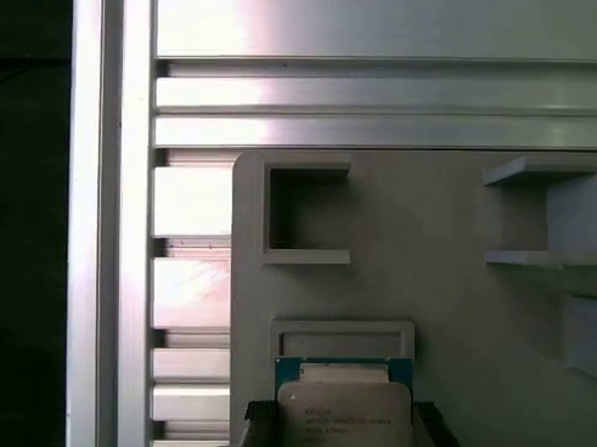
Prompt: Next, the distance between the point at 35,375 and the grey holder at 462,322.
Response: 108.3cm.

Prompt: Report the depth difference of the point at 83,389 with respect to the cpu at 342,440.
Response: 6.3cm.

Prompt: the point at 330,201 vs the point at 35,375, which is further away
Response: The point at 35,375.

